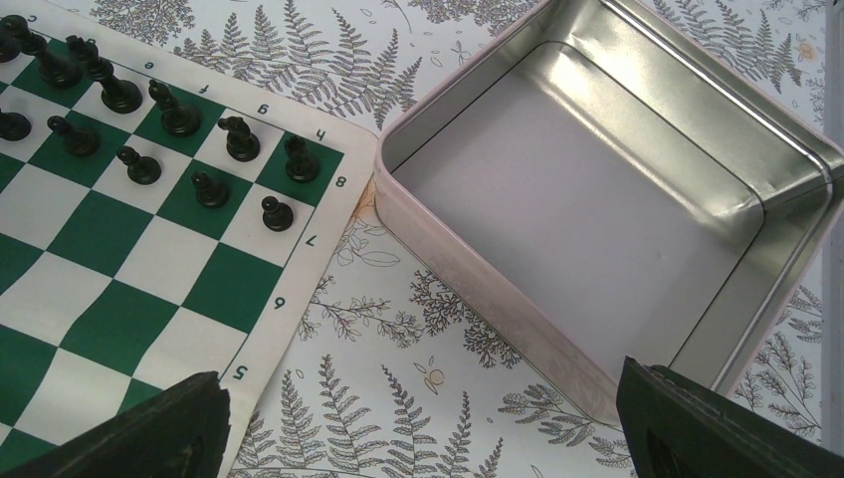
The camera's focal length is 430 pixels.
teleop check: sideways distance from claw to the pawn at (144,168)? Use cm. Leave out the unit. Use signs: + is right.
-15.3
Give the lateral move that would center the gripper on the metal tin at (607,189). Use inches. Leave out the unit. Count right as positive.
4.1
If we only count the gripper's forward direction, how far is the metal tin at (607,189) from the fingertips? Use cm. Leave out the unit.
18.0
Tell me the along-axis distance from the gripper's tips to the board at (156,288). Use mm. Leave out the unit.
106
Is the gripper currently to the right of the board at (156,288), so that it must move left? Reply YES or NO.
YES
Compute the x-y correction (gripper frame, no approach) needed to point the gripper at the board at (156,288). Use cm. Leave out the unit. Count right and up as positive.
[-13.8, -3.9]
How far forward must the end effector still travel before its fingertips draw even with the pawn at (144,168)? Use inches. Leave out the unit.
5.6
